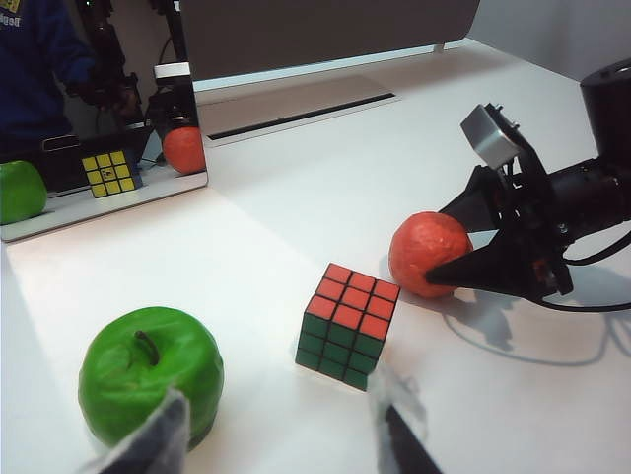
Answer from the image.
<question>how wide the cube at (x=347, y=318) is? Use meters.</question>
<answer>I'd estimate 0.056 m.</answer>
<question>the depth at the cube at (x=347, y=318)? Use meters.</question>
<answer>0.300 m or so.</answer>
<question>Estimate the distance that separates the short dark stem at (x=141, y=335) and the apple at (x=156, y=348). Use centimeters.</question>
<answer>Just about 1.3 cm.</answer>
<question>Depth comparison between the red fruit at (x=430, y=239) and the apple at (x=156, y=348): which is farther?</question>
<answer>The red fruit is the more distant one.</answer>
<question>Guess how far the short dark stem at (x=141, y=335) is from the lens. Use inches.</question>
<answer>9.6 in.</answer>
